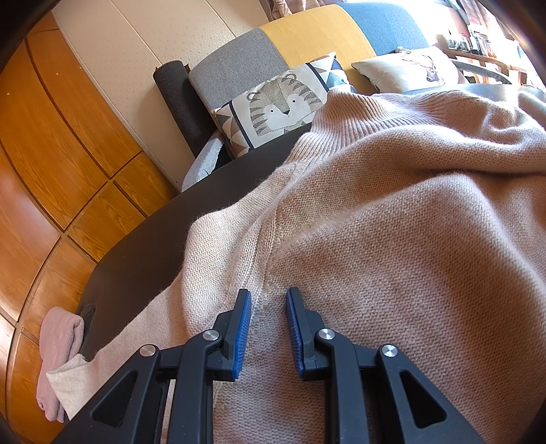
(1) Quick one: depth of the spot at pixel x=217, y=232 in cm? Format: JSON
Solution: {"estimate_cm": 17.4}
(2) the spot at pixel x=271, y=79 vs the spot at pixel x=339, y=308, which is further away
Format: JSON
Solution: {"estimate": "spot at pixel x=271, y=79"}
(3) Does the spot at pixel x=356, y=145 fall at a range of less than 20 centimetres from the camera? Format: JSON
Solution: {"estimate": true}
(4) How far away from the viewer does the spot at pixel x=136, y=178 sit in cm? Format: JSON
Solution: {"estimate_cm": 93.8}
